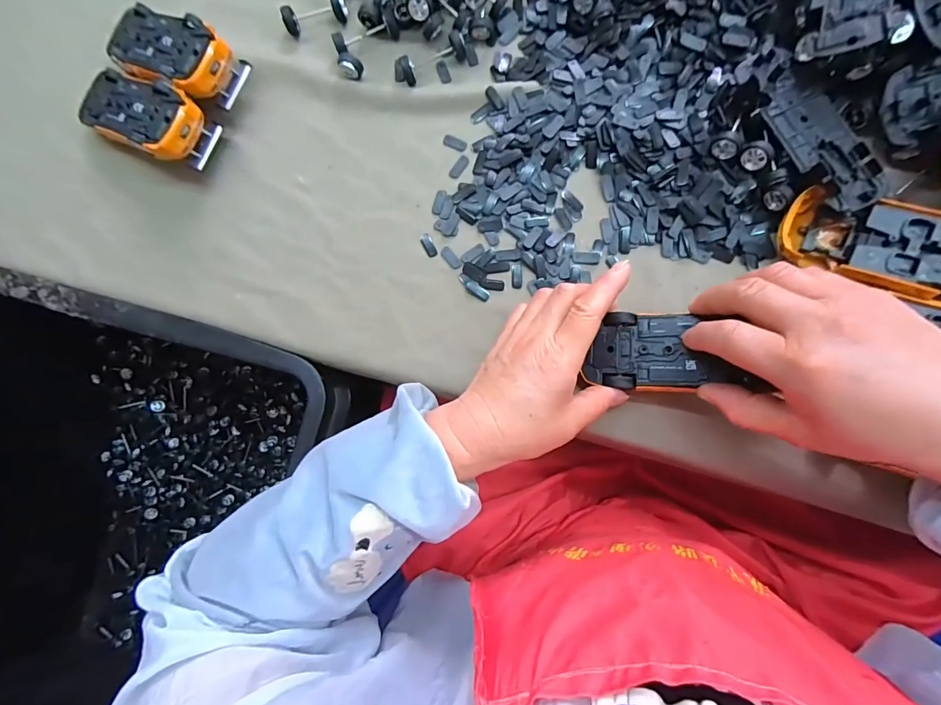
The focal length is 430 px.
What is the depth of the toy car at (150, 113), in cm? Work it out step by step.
Endpoints: (88, 89), (219, 141)
Actual span ≈ 11.5 cm
Span in the image = sqrt((219 - 88)^2 + (141 - 89)^2) = 141 px
Distance from the camera = focal length * actual span / span in the image = 430 * 11.5 / 141 = 35.1 cm
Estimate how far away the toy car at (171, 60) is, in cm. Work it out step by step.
Endpoints: (114, 27), (248, 76)
Actual span ≈ 11.6 cm
Span in the image = sqrt((248 - 114)^2 + (76 - 27)^2) = 143 px
Distance from the camera = focal length * actual span / span in the image = 430 * 11.6 / 143 = 34.9 cm
